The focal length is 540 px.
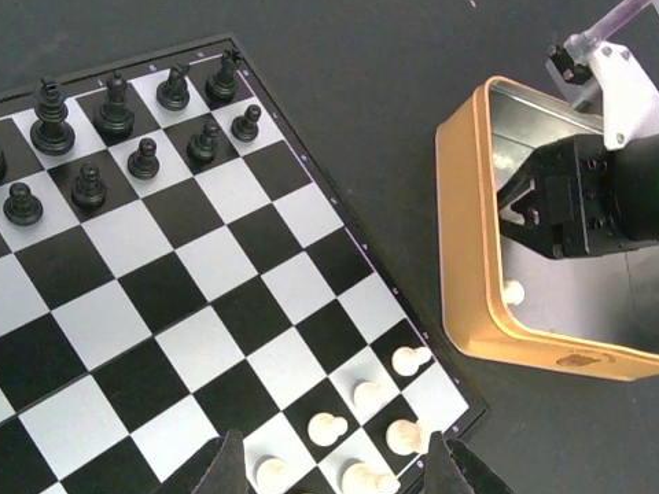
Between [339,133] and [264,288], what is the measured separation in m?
0.14

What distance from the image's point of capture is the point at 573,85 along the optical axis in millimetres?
315

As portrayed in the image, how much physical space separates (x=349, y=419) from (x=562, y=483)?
163mm

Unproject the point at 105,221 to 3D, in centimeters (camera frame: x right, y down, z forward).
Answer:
(-10.8, -1.2, 26.1)

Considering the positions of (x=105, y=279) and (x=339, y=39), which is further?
(x=339, y=39)

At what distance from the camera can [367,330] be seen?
297mm

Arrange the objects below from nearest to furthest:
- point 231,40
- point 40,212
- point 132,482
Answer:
point 132,482, point 40,212, point 231,40

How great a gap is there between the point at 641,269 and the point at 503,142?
0.492 feet

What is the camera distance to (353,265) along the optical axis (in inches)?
12.21

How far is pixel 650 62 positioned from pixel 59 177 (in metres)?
0.61

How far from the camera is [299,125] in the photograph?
1.160ft

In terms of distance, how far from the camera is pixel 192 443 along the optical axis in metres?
0.24

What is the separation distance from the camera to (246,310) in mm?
273

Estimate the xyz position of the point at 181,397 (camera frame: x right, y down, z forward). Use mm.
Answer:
(-68, 69, 243)

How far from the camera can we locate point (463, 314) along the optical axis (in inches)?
12.70

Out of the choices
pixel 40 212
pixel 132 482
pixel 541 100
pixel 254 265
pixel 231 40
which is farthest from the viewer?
pixel 541 100

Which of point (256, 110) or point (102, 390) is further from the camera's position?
point (256, 110)

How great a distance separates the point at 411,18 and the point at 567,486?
14.43 inches

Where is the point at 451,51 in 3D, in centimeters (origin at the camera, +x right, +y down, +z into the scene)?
(10.0, -16.0, 45.0)

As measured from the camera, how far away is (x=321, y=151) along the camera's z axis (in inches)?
13.89

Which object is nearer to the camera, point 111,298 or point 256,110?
point 111,298

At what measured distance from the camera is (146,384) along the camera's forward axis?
0.24 metres

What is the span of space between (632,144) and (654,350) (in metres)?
0.18
